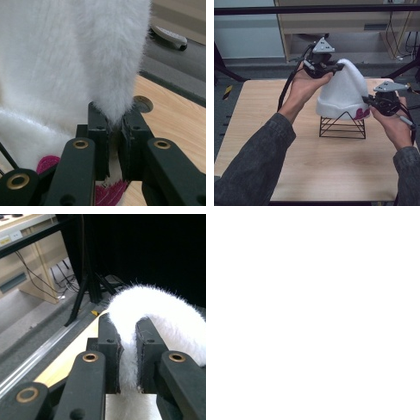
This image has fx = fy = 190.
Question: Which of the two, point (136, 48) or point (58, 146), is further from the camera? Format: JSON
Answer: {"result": "point (58, 146)"}

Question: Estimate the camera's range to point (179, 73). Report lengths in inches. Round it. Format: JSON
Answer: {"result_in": 60}

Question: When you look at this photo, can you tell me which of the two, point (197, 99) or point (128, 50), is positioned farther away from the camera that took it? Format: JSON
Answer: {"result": "point (197, 99)"}

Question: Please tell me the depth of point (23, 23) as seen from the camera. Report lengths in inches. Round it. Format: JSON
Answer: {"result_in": 5}

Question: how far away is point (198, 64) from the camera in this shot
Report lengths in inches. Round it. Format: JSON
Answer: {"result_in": 65}

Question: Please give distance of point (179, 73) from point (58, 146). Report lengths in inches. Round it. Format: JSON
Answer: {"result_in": 62}

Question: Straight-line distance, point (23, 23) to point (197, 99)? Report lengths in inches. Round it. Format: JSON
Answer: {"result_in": 56}

